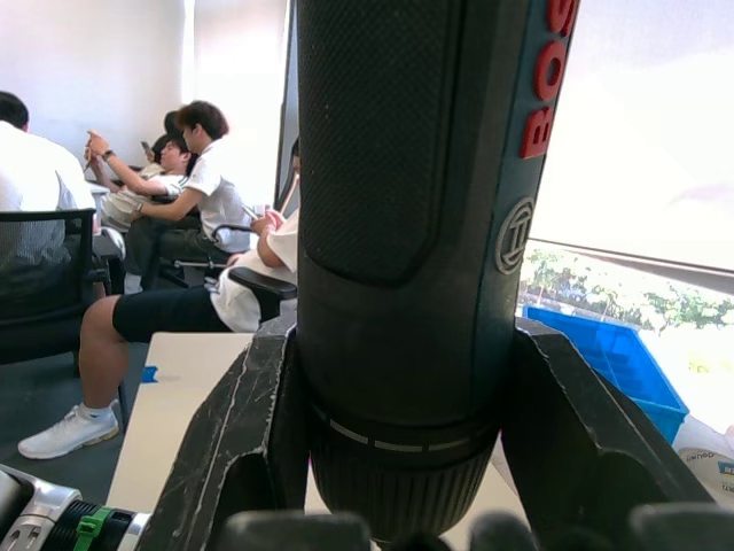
Estimate the distance between the camera and the spot at (494, 355). about 7.0 centimetres
How far would I have to move to get from the spot at (241, 276) to the spot at (494, 355) in a straight line? about 121.0 centimetres
Which lies at the greater depth: the spot at (166, 344) or the spot at (432, 168)? the spot at (166, 344)
Estimate depth: the spot at (266, 375). about 6.9 centimetres
